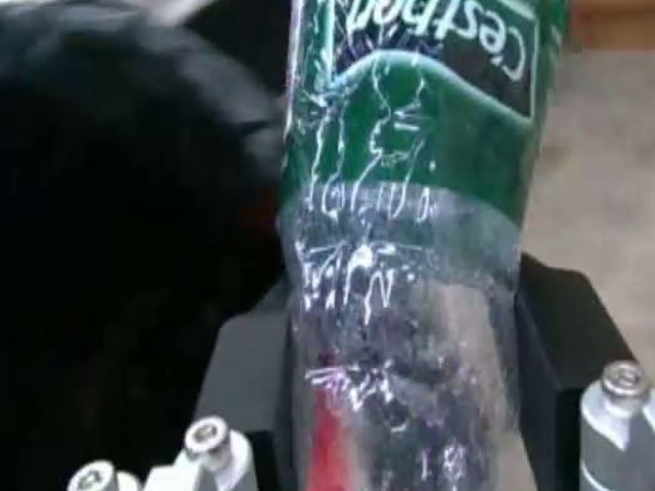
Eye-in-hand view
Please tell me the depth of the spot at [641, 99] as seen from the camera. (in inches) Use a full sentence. Measured from the camera, the spot at [641, 99] is 30.4in away.
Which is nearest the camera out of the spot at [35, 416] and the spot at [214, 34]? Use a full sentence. In the depth comparison of the spot at [35, 416] and the spot at [214, 34], the closer one is the spot at [35, 416].
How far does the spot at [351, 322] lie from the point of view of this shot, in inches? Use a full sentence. The camera depth at the spot at [351, 322] is 3.9in.
